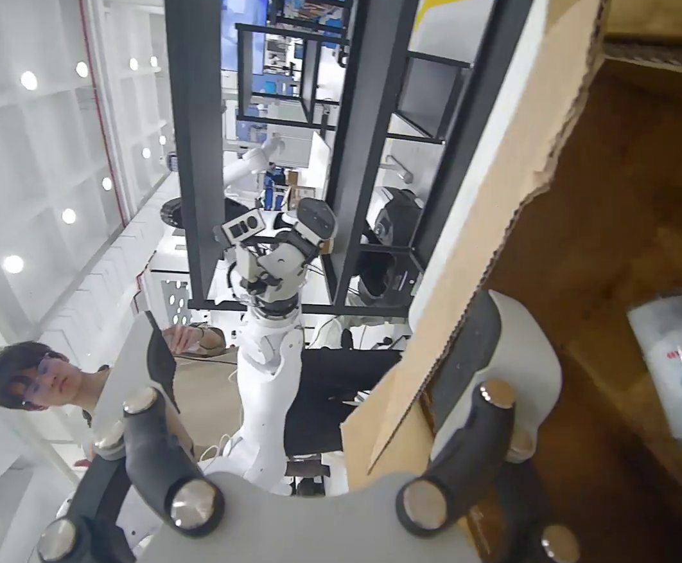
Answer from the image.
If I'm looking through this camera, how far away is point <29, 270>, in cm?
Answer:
Roughly 325 cm from the viewpoint.
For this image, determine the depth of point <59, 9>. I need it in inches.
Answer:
About 122 in.
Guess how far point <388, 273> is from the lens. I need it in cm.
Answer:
142 cm.
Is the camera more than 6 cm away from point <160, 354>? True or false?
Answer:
true
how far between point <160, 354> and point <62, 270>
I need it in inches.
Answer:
approx 205 in
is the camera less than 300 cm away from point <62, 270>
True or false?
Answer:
false
